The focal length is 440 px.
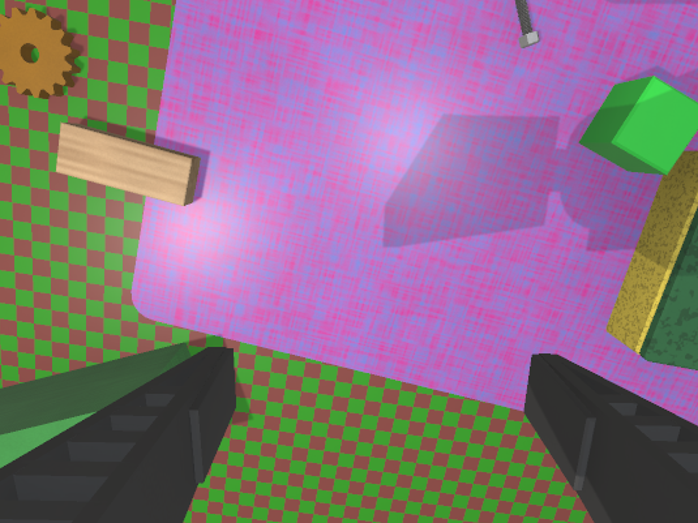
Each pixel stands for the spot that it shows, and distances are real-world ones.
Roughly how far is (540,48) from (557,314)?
134 mm

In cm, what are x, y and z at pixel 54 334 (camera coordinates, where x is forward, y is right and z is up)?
(24.3, -16.1, -4.0)

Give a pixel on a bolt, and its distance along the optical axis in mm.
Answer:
(525, 22), 199 mm

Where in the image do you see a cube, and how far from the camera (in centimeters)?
(645, 125), 18.7 centimeters

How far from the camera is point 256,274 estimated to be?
0.767 ft

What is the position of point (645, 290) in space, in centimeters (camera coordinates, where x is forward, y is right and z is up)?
(21.6, 14.5, -1.4)

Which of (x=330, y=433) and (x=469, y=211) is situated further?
(x=330, y=433)

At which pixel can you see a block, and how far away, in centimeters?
(127,163), 20.6 centimeters

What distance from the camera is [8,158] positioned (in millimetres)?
219

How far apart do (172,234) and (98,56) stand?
8.8 centimetres

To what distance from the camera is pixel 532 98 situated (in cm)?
21.2

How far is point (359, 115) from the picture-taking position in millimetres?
214

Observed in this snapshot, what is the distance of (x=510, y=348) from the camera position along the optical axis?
0.245 m

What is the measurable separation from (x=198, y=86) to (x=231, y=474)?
218mm

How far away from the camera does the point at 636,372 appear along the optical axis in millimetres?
249

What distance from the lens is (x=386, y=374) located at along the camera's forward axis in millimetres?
249

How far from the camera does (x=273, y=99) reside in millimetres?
212

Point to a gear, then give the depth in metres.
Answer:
(20, 47), 0.200 metres

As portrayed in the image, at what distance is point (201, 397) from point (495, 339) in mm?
187
